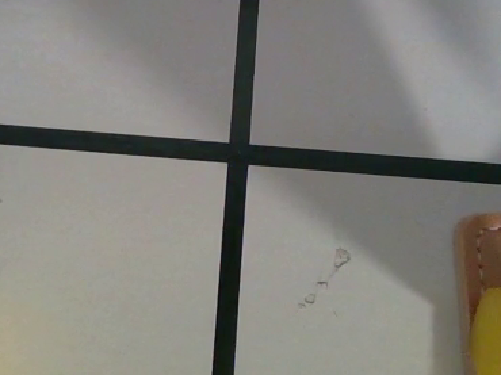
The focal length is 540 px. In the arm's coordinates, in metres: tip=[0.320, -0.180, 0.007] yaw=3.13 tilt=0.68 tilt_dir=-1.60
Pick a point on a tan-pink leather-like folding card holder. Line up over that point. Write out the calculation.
Tan-pink leather-like folding card holder: at (470, 260)
Going straight down, the gripper lands at: (210, 312)
Error right in the picture ≈ 0.048 m
Error up in the picture ≈ 0.010 m
Picture right, in the arm's axes = (cos(yaw), sin(yaw)) = (cos(3.13), sin(3.13)) = (-1.000, 0.012)
Picture up, in the arm's axes = (-sin(yaw), cos(yaw)) = (-0.012, -1.000)
Move = error right · picture right + error up · picture up = 0.048 · (-1.000, 0.012) + 0.010 · (-0.012, -1.000) = (-0.048, -0.009) m
Target = tip + move = (0.320, -0.180) + (-0.048, -0.009) = (0.272, -0.189) m
Distance to move = √((-0.048)² + (-0.009)²) = 0.049 m
Already lined up (within 0.02 m)? 0.049 ≥ 0.02, so no
